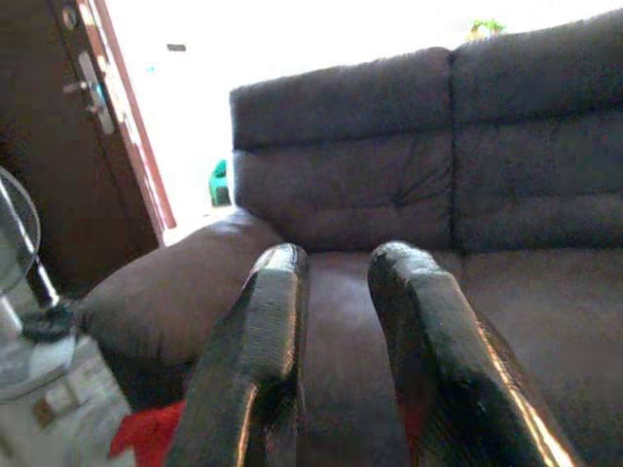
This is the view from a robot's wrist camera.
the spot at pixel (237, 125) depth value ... 122 cm
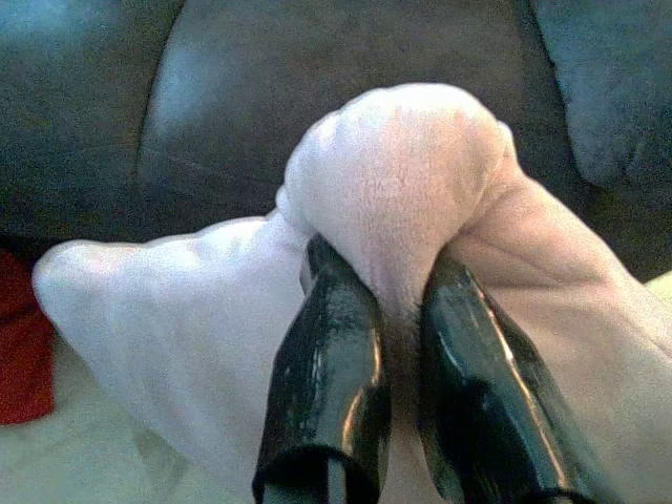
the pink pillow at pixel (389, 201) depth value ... 7 cm
